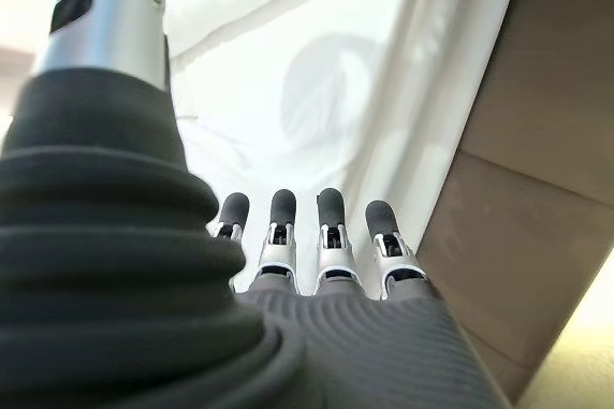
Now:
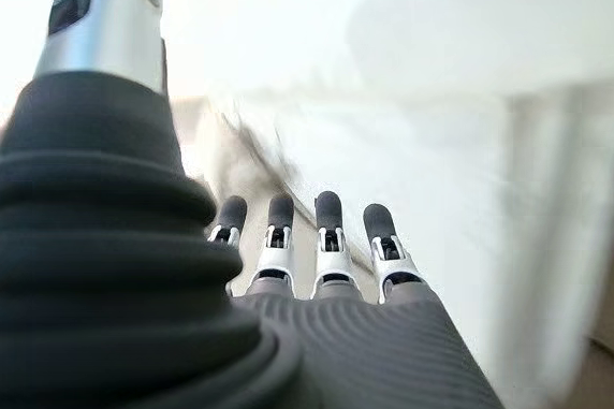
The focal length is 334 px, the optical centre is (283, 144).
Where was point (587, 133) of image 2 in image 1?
[401, 208]
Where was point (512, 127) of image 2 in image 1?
[345, 186]
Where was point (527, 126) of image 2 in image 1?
[357, 188]
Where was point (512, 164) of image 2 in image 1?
hidden
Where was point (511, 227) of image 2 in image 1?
hidden
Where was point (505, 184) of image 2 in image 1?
hidden
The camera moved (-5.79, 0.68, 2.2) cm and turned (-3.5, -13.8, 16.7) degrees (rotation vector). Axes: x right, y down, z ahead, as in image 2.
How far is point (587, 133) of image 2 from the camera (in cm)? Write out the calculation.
In image 1: (401, 208)
Lens distortion: too large to triangulate
Depth by eye ~ 37.1 cm
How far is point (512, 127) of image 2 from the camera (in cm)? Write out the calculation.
In image 1: (345, 186)
Lens distortion: too large to triangulate
Depth by eye ~ 34.9 cm
